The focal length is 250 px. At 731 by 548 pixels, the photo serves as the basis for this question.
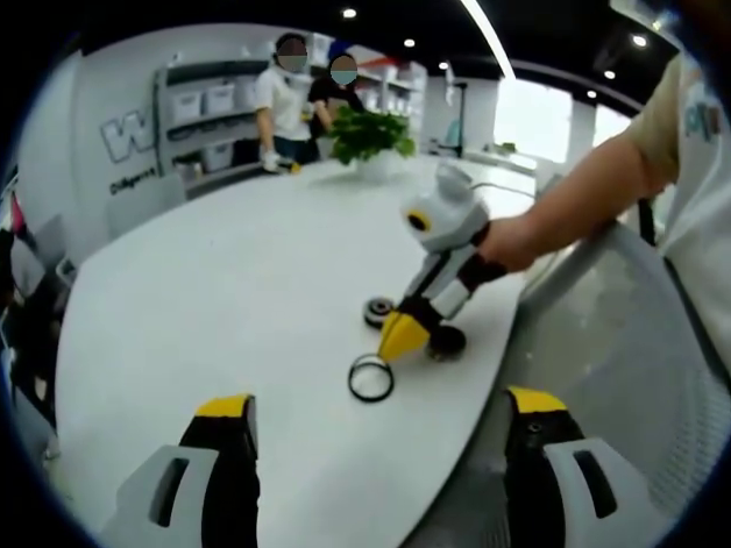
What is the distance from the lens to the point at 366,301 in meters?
0.330

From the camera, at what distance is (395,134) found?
2.510 ft

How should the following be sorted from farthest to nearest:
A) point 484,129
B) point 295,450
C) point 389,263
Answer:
point 484,129 → point 389,263 → point 295,450

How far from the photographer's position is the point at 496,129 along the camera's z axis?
150.47 inches

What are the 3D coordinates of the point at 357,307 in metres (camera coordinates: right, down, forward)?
(-0.010, 0.044, 0.321)

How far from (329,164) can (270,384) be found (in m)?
1.314

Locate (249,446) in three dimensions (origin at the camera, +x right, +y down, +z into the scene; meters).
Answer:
(-0.045, 0.065, 0.070)

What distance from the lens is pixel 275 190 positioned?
0.855 m

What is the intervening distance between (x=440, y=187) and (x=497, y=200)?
714 mm

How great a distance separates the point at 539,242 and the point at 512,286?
166 millimetres

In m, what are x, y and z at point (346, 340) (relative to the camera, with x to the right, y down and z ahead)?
(-0.022, 0.075, 0.275)

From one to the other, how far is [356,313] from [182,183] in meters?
1.145

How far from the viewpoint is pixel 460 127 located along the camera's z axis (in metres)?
1.757

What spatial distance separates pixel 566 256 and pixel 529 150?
197.54 inches

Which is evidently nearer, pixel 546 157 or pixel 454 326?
pixel 454 326

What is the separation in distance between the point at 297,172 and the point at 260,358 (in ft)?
3.522

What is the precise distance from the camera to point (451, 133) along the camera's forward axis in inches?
71.68

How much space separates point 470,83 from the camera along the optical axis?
11.974 feet

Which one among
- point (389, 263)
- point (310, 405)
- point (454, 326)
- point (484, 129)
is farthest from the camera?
point (484, 129)

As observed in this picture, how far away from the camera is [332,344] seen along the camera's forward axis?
268 mm

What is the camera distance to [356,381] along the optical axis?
0.229m

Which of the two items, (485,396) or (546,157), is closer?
(485,396)

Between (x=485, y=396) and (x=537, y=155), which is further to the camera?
(x=537, y=155)
